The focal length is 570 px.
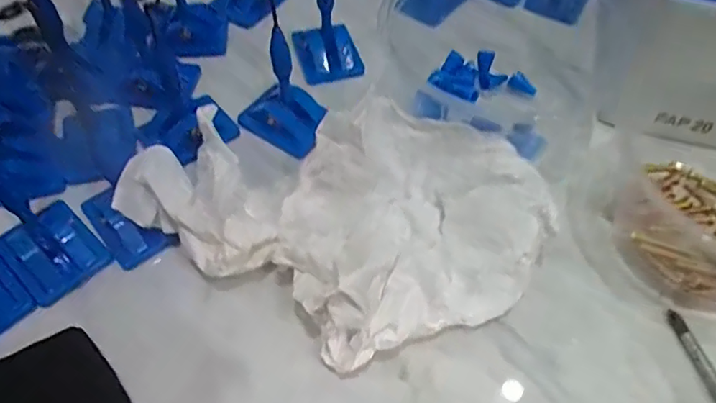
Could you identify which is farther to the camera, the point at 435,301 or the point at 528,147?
the point at 528,147

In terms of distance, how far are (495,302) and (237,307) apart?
0.108 metres

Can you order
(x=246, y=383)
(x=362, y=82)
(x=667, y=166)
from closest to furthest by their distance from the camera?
(x=246, y=383) → (x=667, y=166) → (x=362, y=82)

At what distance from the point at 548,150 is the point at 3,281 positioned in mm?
257

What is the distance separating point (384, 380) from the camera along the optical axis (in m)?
0.225

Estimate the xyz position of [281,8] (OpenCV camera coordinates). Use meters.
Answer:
(-0.048, -0.120, 0.356)

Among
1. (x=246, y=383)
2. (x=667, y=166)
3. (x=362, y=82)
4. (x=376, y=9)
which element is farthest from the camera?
(x=376, y=9)

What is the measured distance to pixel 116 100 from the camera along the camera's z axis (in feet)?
0.953

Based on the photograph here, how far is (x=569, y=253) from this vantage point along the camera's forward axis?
0.259m

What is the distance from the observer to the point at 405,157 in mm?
263

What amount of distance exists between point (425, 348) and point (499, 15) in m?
0.228

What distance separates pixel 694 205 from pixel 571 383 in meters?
0.108

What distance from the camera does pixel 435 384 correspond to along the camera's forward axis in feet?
0.735

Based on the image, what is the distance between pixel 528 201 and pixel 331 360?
10.3 centimetres

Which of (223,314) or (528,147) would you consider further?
(528,147)

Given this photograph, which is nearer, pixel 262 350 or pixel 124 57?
pixel 262 350

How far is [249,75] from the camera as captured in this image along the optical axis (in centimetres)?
33.6

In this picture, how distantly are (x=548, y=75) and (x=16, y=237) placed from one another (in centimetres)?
28.5

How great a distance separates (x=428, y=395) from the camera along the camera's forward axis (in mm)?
222

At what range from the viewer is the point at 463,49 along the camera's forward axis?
0.342 m

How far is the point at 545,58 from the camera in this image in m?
0.341

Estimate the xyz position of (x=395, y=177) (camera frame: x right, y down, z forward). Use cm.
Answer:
(1.8, -1.1, 26.6)

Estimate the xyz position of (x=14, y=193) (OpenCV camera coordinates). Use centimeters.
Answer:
(-15.5, -0.4, 25.8)
